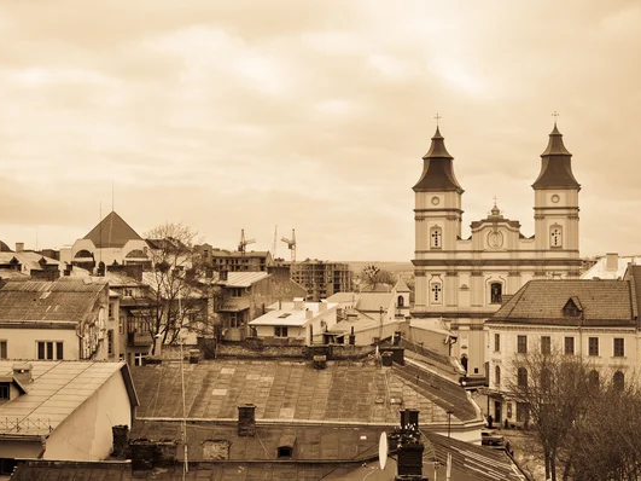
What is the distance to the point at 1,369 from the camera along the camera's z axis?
1276 inches

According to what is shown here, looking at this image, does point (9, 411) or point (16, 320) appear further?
point (16, 320)

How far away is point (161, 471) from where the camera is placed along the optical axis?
2500cm

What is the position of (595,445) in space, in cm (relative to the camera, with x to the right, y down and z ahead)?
(1056, 785, 4056)

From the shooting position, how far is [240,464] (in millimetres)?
25353

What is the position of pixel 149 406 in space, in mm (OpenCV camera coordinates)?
(-6263, 6065, 38828)

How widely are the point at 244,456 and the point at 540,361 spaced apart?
3226 centimetres

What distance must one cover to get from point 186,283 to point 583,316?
2527cm

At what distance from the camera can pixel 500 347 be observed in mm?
70986

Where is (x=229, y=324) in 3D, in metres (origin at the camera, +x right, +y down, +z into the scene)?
(-6.01, 5.57, 70.45)

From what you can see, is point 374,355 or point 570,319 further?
point 570,319

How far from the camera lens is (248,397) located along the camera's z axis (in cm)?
3928

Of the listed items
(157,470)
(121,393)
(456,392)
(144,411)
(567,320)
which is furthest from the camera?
(567,320)

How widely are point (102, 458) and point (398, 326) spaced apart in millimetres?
46041

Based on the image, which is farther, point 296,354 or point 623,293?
point 623,293

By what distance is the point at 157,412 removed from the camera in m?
38.2

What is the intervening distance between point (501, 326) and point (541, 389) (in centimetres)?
1521

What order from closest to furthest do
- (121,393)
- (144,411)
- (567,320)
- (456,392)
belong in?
1. (121,393)
2. (144,411)
3. (456,392)
4. (567,320)

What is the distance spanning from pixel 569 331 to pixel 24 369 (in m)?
44.6

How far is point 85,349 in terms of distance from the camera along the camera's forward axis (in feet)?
158

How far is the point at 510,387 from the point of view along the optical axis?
67.0m

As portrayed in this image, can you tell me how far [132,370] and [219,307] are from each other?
28.0m

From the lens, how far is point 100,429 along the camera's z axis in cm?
3003
